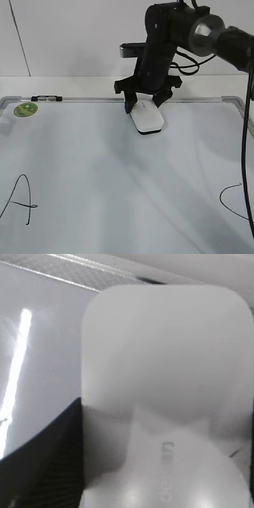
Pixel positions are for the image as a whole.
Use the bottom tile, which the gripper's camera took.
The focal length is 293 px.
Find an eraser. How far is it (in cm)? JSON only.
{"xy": [167, 371], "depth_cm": 10.2}
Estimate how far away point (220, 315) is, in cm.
10.1
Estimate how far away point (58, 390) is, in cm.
14.2
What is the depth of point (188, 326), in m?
0.101
